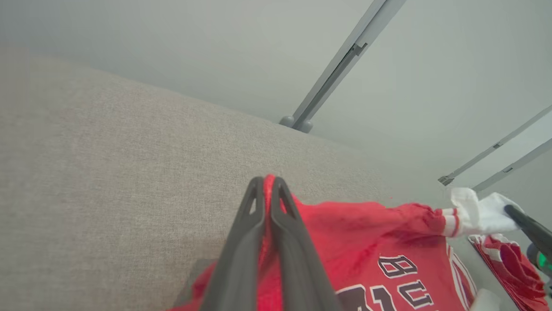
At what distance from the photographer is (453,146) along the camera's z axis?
1020 millimetres

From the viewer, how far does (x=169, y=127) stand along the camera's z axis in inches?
9.59

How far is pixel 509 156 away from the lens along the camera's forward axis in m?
1.040

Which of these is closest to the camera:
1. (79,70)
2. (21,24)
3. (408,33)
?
(79,70)

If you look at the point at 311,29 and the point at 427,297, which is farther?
the point at 311,29

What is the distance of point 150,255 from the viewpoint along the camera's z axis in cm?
14.6

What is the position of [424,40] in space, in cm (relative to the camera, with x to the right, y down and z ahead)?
(39.5, -30.6, 62.1)

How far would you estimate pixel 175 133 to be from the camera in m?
0.240

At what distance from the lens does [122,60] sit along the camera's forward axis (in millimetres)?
484

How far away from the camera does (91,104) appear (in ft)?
0.708

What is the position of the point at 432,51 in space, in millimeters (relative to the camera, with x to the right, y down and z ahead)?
(436, -291, 651)

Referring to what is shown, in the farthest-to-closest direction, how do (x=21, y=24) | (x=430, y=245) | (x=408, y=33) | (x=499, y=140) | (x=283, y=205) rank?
(x=499, y=140)
(x=408, y=33)
(x=21, y=24)
(x=430, y=245)
(x=283, y=205)

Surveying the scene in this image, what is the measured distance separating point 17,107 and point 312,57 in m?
0.553

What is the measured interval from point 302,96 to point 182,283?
60.2 cm

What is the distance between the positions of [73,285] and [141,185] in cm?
7.8

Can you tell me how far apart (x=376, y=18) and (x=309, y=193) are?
0.511m

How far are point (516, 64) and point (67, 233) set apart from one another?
1.159 meters

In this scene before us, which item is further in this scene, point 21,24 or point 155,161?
point 21,24

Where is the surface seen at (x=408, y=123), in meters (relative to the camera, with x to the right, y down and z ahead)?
(0.484, -0.116, 0.853)

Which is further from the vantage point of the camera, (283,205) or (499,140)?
(499,140)

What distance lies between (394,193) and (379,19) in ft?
1.398

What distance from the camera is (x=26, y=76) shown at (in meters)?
0.203

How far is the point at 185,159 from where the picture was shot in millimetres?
221
